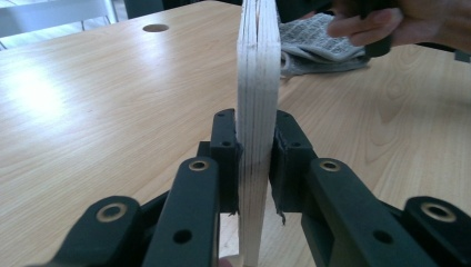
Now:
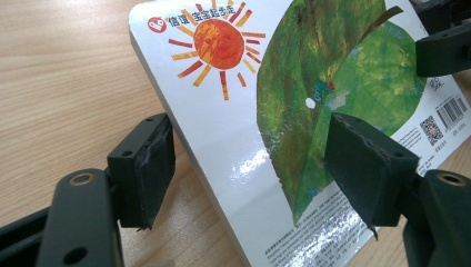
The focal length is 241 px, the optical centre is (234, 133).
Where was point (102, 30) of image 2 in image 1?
[62, 134]
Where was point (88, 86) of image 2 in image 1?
[55, 173]
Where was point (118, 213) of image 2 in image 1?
on the gripper
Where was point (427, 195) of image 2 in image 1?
on the gripper
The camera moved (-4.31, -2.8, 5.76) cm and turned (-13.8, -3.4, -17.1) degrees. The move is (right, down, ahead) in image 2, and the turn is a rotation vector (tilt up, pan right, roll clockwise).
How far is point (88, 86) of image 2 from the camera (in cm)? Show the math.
Same point in image 1: (55, 173)
Lens distortion: small
Without the rotation = (55, 173) rotated by (13.8, 3.4, 17.1) degrees = (78, 64)
Shift in y = 64 − 86 = -22 px
Pixels from centre = 64 − 133 = -69 px
Depth = (focal length × move down − pixels from centre × move ahead) / shift = (241 × (-2.8) − (-69) × 5.76) / (-22) = (-674.8 − (-397.44)) / (-22) = -277.36 / (-22) = 12.6 cm
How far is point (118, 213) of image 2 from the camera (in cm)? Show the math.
Same point in image 1: it moves with the camera, so can't triangulate
Depth by eye ≈ 6.4 cm
